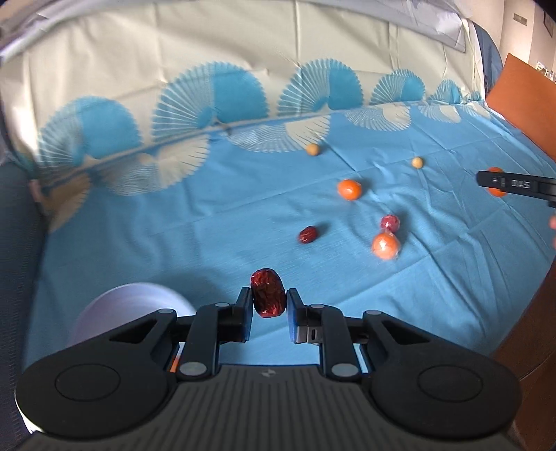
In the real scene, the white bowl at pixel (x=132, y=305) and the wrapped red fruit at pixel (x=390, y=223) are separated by 15.3 inches, point to point.
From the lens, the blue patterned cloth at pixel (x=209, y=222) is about 16.1 inches away.
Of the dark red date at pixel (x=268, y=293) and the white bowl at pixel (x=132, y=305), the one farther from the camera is the white bowl.
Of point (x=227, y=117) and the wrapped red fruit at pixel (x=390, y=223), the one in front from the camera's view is the wrapped red fruit at pixel (x=390, y=223).
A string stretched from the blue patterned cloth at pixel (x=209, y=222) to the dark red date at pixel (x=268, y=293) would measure 11.3 inches.
